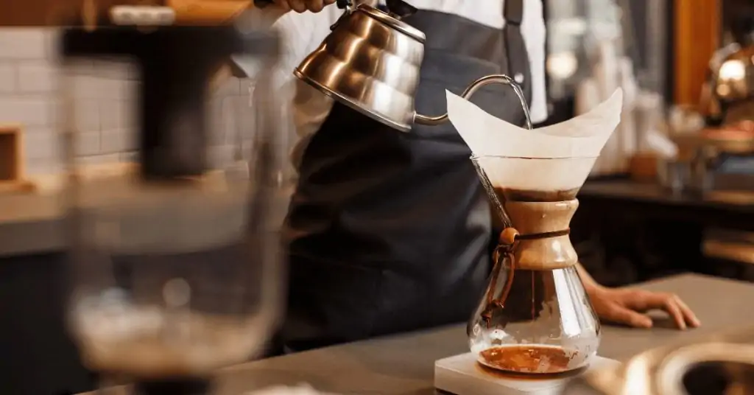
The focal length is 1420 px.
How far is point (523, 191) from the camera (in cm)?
143.7
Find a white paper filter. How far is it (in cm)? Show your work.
Position in the image: (536, 146)
Edges: (464, 140), (604, 146)
Span in pixels = √((604 − 464)² + (146 − 140)²) = 140 px
Physical span ≈ 14.2 cm
Distance = focal length × physical span ÷ span in pixels = 1420 × 14.2 ÷ 140 = 144.0 cm
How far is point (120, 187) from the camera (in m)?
1.103
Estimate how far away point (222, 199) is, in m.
1.126
